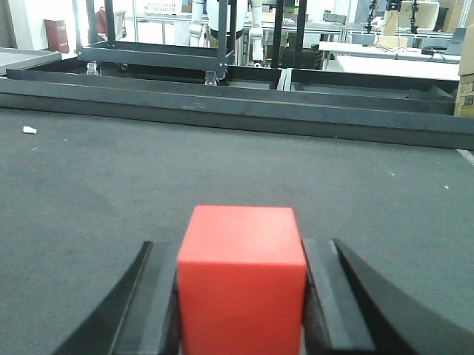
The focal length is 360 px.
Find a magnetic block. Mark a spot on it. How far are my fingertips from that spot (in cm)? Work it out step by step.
Where the fingertips would meet: at (238, 254), depth ≈ 12.0 cm
Magnetic block: at (242, 262), depth ≈ 9.0 cm
Ahead = object depth − fingertip depth = 9.0 − 12.0 = -3.0 cm
Right of the fingertips ≈ 0.1 cm
Down from the fingertips ≈ -0.6 cm
Total distance = √(ahead² + right² + down²) = √((-3.0)² + 0.1² + (-0.6)²) = 3.1 cm
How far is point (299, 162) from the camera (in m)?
0.783
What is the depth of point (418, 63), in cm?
222.8
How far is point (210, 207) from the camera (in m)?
0.117
